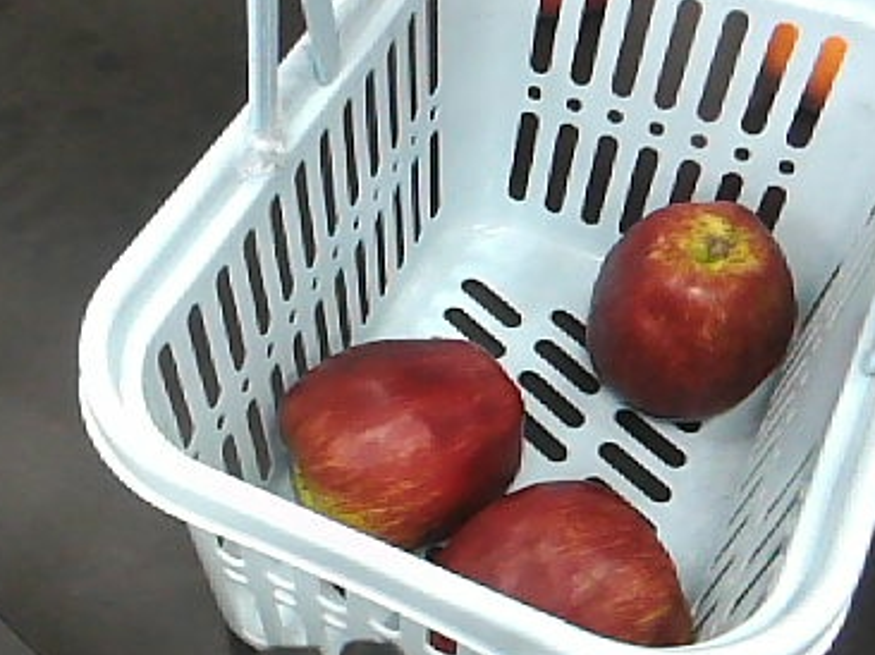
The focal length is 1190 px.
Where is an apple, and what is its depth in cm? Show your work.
Position in the image: (692, 311)
Edges: (613, 387), (768, 231)
Apparent size = sqrt((768 - 613)^2 + (387 - 231)^2) = 220 px
Actual size: about 7.5 cm
Distance = focal length * actual size / apparent size = 1190 * 7.5 / 220 = 40.6 cm
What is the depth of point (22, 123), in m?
0.58
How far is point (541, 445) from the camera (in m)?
0.46
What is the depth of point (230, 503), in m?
0.28
